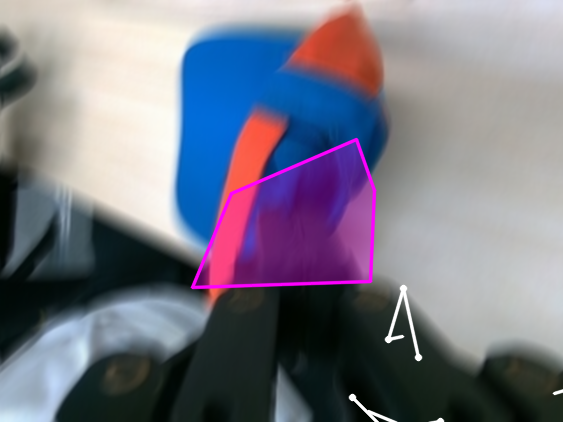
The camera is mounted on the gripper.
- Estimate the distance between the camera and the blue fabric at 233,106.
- 273mm
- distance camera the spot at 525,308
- 233mm
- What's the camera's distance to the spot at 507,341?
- 241mm
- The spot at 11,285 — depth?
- 512mm
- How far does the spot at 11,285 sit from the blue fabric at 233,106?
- 460mm
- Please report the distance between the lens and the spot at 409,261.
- 258mm
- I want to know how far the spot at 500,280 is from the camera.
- 236mm
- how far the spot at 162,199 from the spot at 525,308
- 286mm
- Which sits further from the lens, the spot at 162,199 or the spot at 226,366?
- the spot at 162,199
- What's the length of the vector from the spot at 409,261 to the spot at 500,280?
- 52mm
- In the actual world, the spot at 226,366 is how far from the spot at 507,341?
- 243mm
